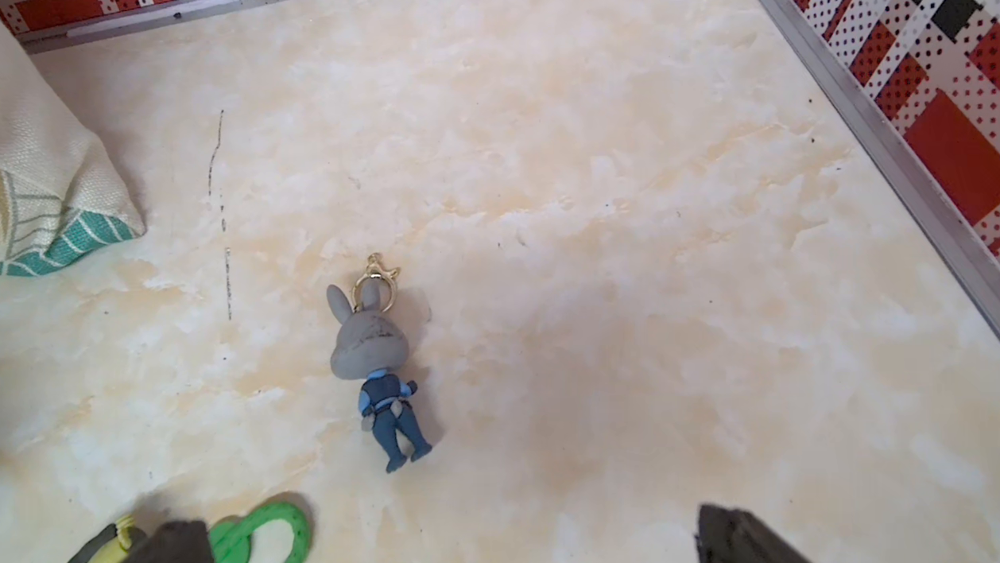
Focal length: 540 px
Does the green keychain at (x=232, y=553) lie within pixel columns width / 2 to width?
no

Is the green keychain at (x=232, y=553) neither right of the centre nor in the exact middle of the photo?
yes

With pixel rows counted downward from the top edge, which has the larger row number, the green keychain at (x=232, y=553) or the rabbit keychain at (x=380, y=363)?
the green keychain

